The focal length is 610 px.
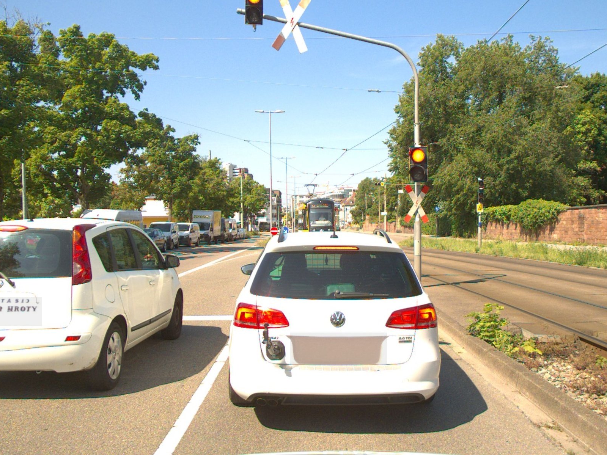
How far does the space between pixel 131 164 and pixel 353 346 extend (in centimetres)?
4412

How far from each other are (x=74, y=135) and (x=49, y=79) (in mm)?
5975

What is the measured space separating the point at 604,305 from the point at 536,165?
41.5m

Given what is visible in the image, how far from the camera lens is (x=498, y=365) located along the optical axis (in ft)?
21.5

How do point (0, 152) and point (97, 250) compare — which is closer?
point (97, 250)

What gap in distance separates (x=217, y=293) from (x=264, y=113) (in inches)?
1435

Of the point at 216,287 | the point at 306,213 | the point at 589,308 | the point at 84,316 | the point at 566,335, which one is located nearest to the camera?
the point at 84,316

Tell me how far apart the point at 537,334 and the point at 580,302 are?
11.1 ft

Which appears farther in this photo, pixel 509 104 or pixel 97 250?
pixel 509 104

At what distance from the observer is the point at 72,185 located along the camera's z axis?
35.9m

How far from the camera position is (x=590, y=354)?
688 cm

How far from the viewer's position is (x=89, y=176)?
110ft

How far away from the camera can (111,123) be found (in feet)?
105

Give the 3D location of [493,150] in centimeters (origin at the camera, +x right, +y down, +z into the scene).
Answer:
(1635, -634, 5217)

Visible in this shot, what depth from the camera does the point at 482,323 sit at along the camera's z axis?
7689 millimetres

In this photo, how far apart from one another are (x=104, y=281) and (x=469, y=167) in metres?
48.3

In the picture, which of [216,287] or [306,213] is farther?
[306,213]

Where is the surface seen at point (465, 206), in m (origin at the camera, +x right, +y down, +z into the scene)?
(13.86, -1.74, 51.91)

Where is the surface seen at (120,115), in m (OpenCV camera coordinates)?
(-9.59, -5.62, 32.41)

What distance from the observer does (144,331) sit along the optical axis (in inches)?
264

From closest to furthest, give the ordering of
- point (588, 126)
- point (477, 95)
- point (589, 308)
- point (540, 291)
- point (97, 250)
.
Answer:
1. point (97, 250)
2. point (589, 308)
3. point (540, 291)
4. point (477, 95)
5. point (588, 126)

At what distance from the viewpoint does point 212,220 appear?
59119mm

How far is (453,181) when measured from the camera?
5201 centimetres
